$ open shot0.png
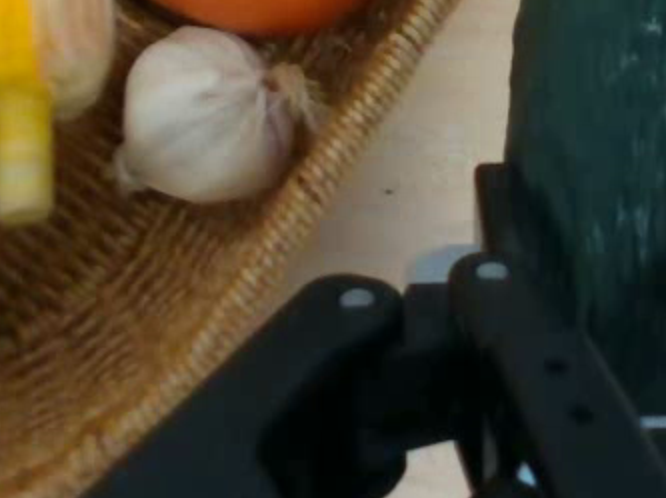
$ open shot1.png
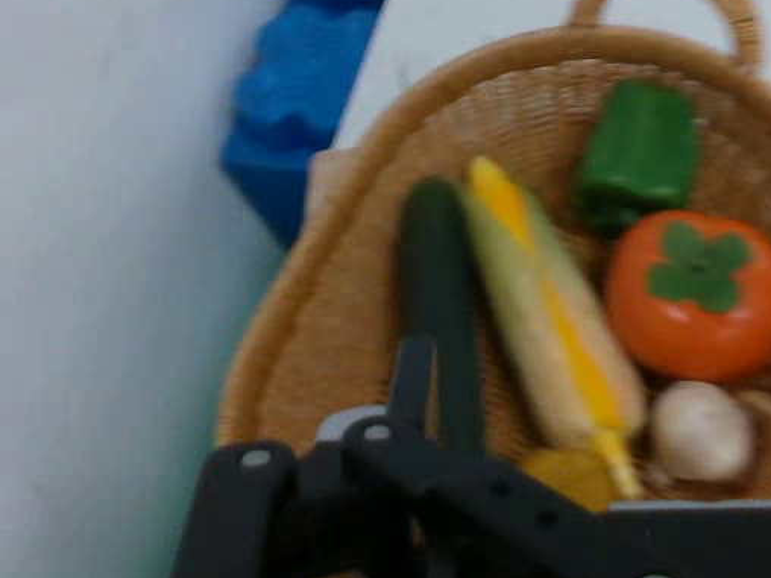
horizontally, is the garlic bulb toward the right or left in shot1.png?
Right
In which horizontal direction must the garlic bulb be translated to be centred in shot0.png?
Right
